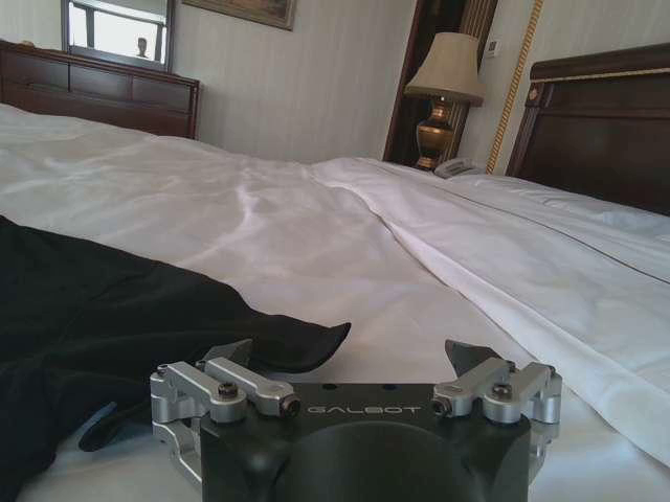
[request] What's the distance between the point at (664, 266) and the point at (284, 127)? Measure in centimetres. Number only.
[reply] 308.6
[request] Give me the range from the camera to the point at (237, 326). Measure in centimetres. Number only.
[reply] 28.3
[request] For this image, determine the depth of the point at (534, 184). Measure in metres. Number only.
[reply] 1.516
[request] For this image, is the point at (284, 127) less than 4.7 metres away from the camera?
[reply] Yes
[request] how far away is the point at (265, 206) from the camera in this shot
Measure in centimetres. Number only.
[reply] 63.9
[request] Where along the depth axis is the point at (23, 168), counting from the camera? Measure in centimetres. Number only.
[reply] 57.6
